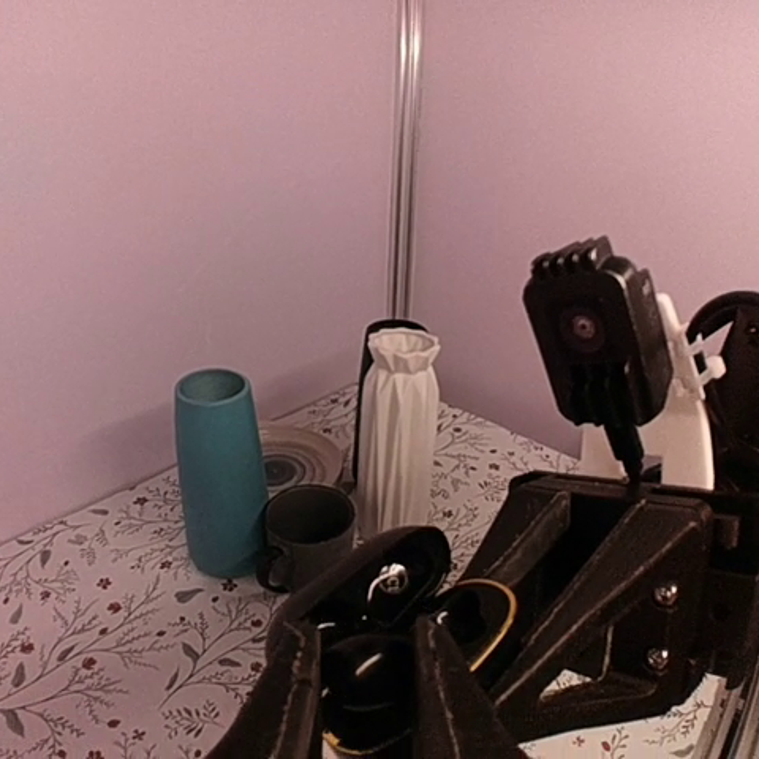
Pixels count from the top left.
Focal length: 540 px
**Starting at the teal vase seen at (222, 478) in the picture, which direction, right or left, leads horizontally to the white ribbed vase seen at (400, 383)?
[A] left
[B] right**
B

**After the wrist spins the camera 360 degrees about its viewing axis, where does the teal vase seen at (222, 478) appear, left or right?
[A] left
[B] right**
A

